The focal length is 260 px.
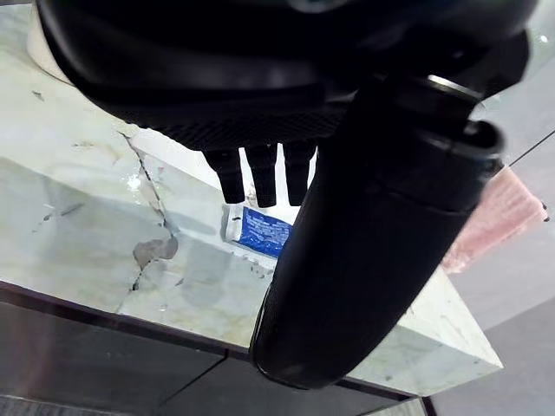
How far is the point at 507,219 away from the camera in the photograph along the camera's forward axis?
0.811m

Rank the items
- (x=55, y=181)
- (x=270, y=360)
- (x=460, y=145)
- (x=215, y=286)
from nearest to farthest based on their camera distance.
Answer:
(x=460, y=145), (x=270, y=360), (x=55, y=181), (x=215, y=286)

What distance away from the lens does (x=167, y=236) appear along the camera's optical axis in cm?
20.7

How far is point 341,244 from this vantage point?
0.057 meters

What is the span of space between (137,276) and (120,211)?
7.4 cm

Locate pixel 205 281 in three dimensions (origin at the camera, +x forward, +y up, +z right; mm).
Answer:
(242, -57, -79)

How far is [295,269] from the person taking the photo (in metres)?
0.066

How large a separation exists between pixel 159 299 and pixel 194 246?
3.32 inches

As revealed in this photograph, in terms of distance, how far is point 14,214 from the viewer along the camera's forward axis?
0.190 m

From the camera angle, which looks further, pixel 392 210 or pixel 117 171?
pixel 117 171

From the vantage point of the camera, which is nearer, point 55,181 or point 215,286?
point 55,181

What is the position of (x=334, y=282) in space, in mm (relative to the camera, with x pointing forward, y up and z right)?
(61, -15, 10)

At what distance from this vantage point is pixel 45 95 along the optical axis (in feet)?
0.661

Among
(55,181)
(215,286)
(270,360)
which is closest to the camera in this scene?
(270,360)

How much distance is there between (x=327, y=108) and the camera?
0.062 metres

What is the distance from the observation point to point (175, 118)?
0.062m

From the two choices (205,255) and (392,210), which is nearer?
(392,210)

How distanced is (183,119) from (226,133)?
14 mm

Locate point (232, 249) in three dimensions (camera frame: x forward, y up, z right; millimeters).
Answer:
(227, -25, -50)

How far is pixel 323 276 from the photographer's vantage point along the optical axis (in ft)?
0.203

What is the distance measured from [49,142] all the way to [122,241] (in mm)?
83
